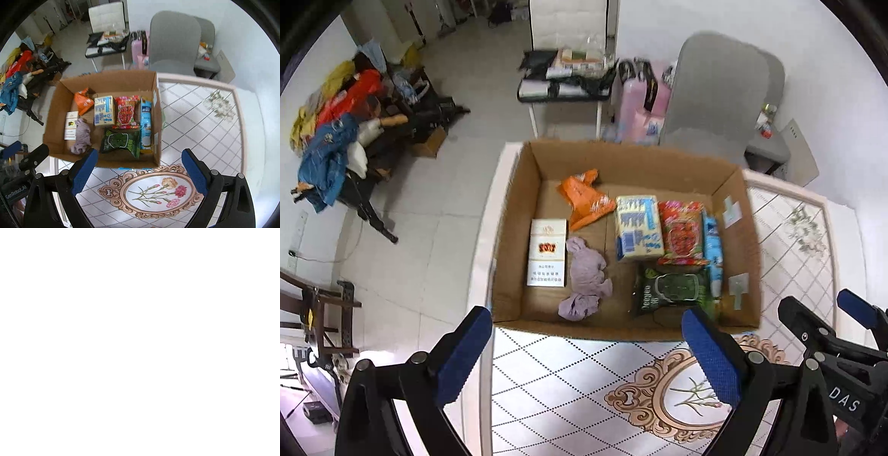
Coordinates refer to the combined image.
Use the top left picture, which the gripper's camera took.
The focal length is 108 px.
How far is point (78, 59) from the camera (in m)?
1.447
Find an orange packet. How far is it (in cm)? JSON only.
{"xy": [83, 102], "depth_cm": 32.5}
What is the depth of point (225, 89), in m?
0.392
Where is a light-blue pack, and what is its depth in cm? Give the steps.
Position in the image: (146, 122)
Edge pixels: (145, 149), (145, 100)
Size in the image = 149 - 100 = 49 px
Actual size ≈ 15.6 cm
Distance from the camera = focal length · actual size / size in the image = 108 · 15.6 / 49 = 34.4 cm
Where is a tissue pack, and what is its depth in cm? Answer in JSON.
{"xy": [104, 111], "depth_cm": 31.8}
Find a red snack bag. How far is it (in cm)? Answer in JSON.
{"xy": [126, 113], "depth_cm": 32.9}
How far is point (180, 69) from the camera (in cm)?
77.5
